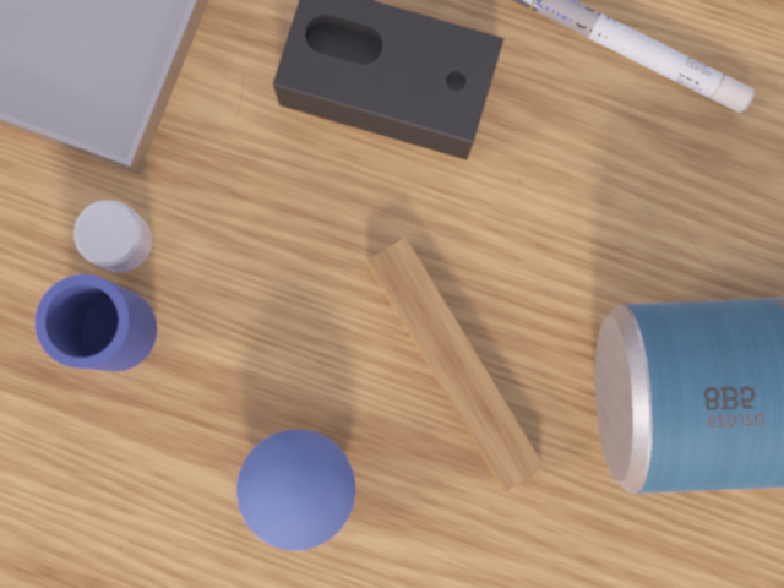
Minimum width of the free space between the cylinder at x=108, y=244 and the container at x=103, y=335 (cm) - 0.6 centimeters
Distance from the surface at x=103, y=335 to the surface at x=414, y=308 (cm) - 12.0 centimeters
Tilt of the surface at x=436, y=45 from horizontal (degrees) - 0°
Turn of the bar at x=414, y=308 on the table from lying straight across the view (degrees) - 59°
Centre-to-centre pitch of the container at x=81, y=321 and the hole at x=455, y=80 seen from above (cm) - 15.8 centimeters
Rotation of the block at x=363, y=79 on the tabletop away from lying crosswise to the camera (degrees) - 17°
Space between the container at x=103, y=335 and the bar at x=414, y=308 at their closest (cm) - 8.4 centimeters
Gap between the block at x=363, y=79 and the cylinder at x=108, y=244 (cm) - 6.9 centimeters
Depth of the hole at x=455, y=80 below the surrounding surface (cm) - 0.4 centimeters
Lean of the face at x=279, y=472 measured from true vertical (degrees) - 66°
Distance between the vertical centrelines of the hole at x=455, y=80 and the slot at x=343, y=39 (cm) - 4.4 centimeters
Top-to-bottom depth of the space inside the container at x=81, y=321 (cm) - 4.4 centimeters
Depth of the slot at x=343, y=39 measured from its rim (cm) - 1.0 centimeters
